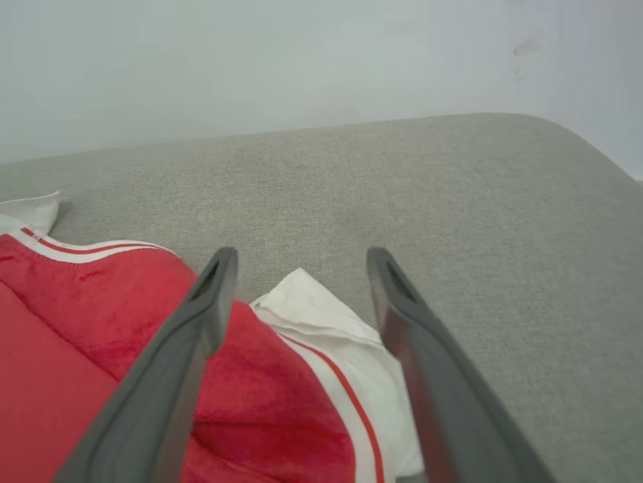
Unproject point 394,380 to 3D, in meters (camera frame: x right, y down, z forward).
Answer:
(0.040, 0.075, 0.180)

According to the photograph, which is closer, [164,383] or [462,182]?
[164,383]

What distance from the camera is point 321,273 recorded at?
237mm

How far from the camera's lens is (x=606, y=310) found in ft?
0.702

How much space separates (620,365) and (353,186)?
22.0 centimetres

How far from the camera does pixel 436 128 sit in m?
0.396

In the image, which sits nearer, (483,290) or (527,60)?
(483,290)

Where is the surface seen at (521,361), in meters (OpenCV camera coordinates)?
(0.115, 0.069, 0.193)

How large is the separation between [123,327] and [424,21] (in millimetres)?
565

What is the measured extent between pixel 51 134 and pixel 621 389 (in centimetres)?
80.1

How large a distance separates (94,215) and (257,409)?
0.257 m

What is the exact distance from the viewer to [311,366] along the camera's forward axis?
0.541 ft

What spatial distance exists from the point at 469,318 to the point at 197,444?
17.2 cm

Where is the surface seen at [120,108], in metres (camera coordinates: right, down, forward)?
(-0.347, -0.230, 0.530)

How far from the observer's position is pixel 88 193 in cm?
32.3

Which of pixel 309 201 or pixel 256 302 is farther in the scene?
pixel 309 201

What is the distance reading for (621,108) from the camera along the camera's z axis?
0.626 meters

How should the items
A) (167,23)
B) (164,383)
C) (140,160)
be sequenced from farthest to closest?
(167,23) > (140,160) > (164,383)

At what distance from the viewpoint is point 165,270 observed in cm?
19.9

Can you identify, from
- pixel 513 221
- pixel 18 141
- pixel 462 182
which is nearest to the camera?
pixel 513 221

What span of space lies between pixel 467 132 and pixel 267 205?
0.253 m

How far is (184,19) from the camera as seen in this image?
17.95 inches

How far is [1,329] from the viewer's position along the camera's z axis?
0.177m
